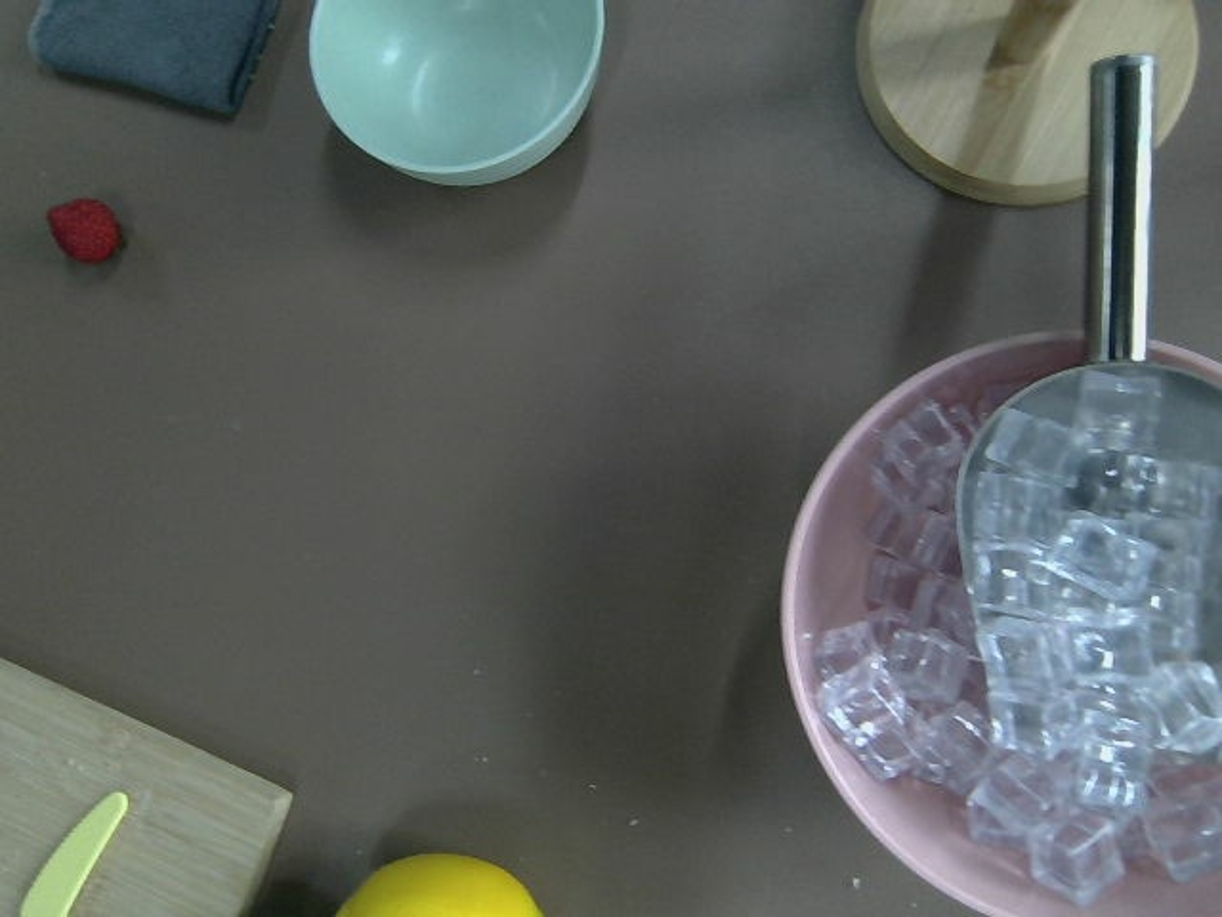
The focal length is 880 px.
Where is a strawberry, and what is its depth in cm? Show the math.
Pixel: (86, 230)
Endpoints: (75, 199), (96, 261)
Apparent span = sqrt((96 - 75)**2 + (261 - 199)**2) = 65 px
Real span ~ 3.1 cm
Distance = focal length * real span / apparent span = 880 * 3.1 / 65 = 42.0 cm
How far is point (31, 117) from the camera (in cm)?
47.9
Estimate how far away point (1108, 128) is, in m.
0.269
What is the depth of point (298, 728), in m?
0.422
